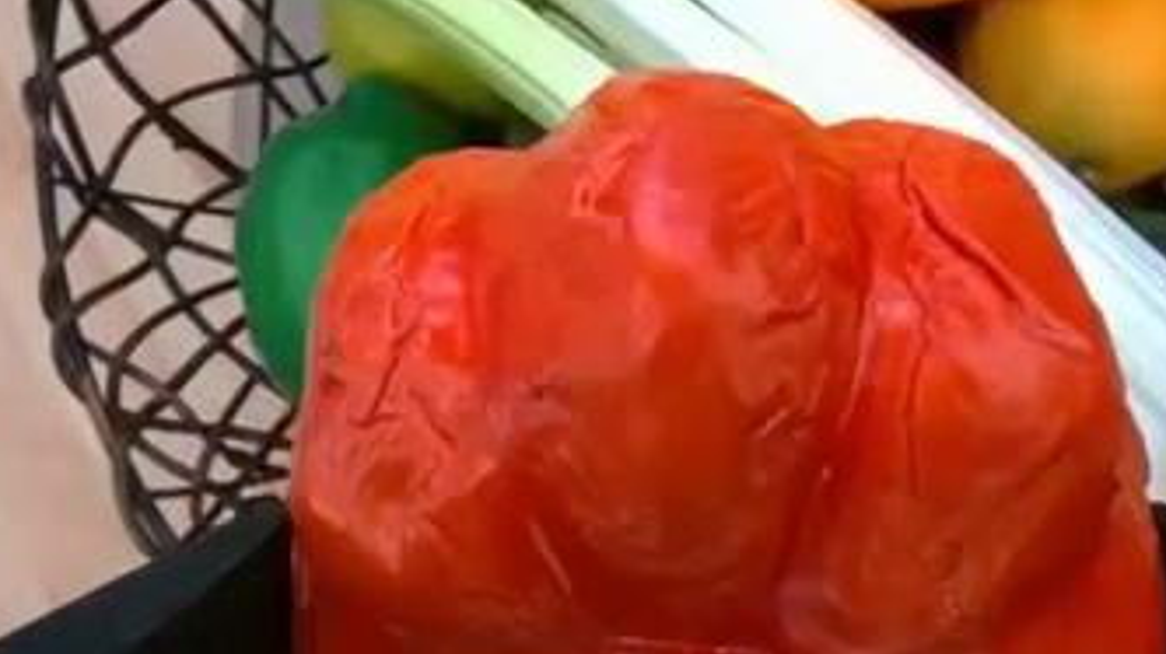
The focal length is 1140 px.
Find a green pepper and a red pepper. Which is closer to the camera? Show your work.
Green pepper: at (341, 148), depth ≈ 26.1 cm
Red pepper: at (733, 585), depth ≈ 8.3 cm
Comparison: 8.3 < 26.1
Answer: red pepper
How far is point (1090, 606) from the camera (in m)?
0.087
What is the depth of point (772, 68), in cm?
21.7
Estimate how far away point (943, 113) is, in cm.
21.1
